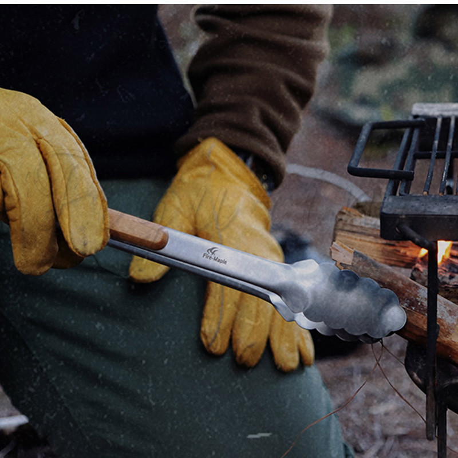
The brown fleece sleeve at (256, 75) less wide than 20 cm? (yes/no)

Yes.

